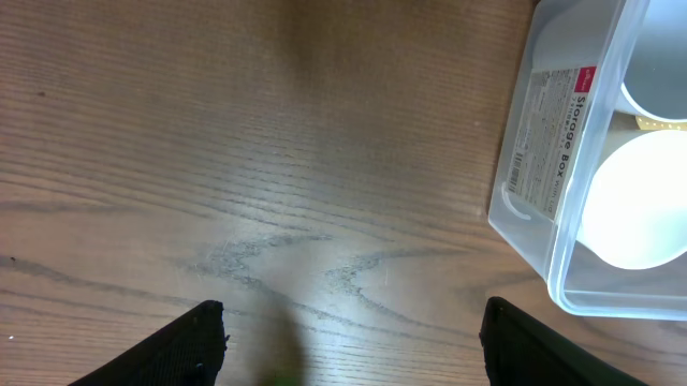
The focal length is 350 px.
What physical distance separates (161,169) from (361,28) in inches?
6.46

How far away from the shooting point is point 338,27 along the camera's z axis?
0.223 metres

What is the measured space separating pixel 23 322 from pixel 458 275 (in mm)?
339

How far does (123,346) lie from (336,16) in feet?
0.970

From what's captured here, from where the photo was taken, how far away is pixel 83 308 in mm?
262

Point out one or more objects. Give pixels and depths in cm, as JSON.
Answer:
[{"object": "container", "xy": [543, 161], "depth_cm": 19.7}]

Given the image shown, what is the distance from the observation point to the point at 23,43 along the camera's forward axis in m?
0.208

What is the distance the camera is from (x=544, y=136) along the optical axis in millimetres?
199

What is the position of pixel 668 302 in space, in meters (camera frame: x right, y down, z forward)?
(0.185, 0.063, 0.199)

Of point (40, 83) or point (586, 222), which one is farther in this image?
point (40, 83)

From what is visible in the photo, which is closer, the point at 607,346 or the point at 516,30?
the point at 516,30

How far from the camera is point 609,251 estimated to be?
0.187 meters

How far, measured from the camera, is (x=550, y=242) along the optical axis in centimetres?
17.8

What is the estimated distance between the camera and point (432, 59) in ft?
0.768

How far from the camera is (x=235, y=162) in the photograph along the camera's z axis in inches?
9.50

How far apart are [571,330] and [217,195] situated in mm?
330

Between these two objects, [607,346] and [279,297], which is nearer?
[279,297]

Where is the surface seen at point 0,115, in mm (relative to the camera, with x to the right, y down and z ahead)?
(-218, -50, 218)
